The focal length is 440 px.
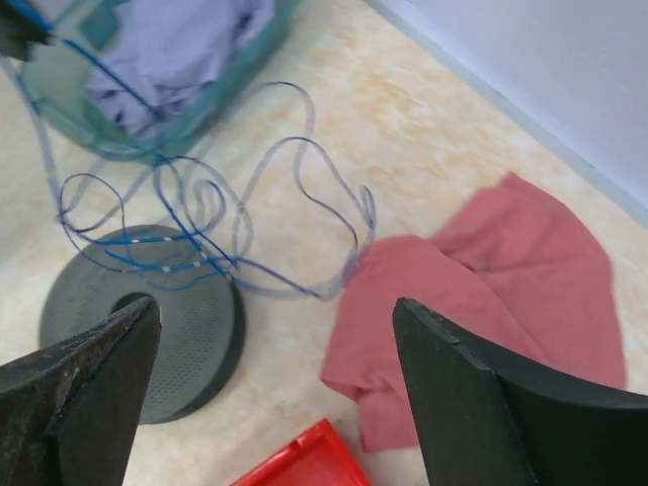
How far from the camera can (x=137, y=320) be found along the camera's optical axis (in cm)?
12.1

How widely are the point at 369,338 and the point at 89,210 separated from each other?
0.38 meters

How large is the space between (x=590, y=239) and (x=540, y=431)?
19.93 inches

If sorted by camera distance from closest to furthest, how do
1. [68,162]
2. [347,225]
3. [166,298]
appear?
[166,298], [347,225], [68,162]

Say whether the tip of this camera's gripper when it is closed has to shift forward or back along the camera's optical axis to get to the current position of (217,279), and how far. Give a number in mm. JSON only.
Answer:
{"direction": "forward", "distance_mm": 280}

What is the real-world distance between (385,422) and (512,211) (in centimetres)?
26.9

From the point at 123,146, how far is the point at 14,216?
201mm

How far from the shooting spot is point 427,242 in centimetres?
45.0

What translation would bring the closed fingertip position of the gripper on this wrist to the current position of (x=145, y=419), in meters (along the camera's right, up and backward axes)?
(-0.148, -0.140, -0.237)

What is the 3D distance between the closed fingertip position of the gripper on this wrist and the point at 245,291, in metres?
0.36

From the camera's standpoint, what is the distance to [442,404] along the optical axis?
0.354 feet

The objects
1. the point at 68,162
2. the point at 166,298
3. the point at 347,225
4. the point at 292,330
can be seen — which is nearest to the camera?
the point at 166,298

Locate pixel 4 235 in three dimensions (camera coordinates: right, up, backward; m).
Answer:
(-0.406, 0.010, -0.523)

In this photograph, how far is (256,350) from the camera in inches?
18.56

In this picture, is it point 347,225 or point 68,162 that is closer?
point 347,225

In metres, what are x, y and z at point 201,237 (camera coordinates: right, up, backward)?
(-0.147, 0.007, -0.518)

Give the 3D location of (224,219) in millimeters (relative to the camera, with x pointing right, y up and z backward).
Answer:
(-122, 29, -525)

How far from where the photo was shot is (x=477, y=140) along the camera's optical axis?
0.56 meters

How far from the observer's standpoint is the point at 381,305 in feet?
1.42

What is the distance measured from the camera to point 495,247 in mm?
488

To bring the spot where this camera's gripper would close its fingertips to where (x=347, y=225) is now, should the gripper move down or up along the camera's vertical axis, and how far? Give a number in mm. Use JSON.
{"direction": "up", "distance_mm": 42}

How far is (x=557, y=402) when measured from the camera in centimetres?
6.5

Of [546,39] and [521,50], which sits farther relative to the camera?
[521,50]

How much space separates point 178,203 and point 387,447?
1.185 feet

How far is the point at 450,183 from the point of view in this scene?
536 mm

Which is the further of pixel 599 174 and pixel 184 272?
pixel 599 174

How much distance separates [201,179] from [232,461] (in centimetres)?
32.6
